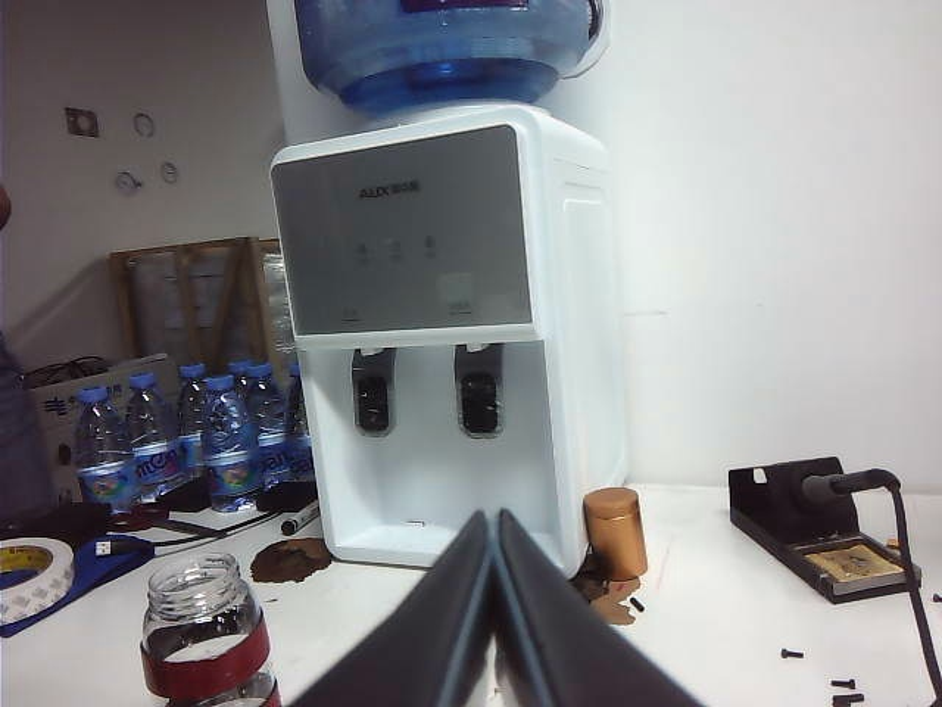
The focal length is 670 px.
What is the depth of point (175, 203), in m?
3.029
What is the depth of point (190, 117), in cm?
310.6
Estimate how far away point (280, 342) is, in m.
2.541
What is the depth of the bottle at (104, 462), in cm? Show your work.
Physical size ~ 15.2 cm
Edge pixels: (92, 388), (112, 510)
Size in pixels = sqrt((112 - 92)**2 + (510 - 388)**2) = 124 px
Depth = focal length * physical size / size in pixels = 670 * 15.2 / 124 = 82.1 cm
